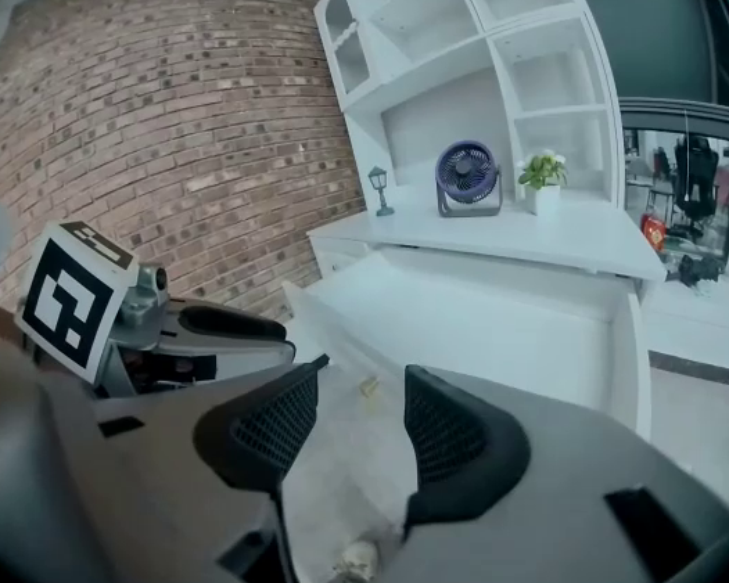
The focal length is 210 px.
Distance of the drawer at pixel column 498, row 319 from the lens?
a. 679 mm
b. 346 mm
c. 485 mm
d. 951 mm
b.
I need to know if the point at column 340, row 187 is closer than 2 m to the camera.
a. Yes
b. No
a.
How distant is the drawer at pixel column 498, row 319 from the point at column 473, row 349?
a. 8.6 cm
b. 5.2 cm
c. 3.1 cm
a.
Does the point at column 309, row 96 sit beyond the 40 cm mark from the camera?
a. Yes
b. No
a.
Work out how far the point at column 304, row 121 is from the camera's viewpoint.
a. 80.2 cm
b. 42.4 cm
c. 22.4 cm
a.
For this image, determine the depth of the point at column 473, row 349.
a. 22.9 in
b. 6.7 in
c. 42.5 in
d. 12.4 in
d.
